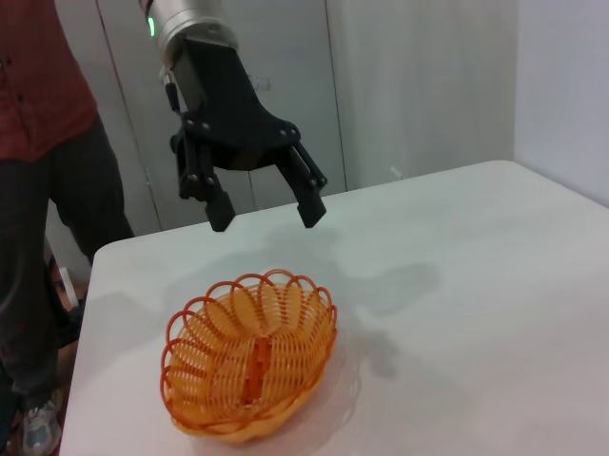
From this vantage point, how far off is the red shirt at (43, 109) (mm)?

1117 mm

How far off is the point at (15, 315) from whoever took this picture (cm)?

125.4 cm

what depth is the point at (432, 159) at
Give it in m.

1.344 m

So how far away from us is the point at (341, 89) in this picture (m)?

1.852 m

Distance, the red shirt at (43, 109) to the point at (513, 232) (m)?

0.903 m

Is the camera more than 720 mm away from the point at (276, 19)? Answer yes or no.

yes

